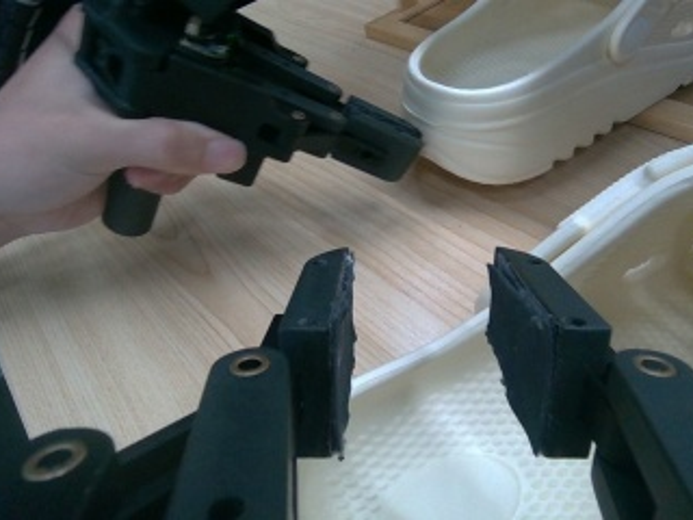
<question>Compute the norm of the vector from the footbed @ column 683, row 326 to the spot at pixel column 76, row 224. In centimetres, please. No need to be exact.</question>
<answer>26 centimetres</answer>
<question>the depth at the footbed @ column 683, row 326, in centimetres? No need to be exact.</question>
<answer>I'd say 17 centimetres.</answer>
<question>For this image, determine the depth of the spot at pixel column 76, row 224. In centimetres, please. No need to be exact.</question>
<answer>Looks like 22 centimetres.</answer>
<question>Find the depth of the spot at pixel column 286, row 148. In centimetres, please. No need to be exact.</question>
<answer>Its depth is about 18 centimetres.</answer>
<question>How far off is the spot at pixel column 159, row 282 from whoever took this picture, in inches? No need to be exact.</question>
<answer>It's about 10 inches away.</answer>
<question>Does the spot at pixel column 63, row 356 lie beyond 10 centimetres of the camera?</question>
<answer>yep</answer>
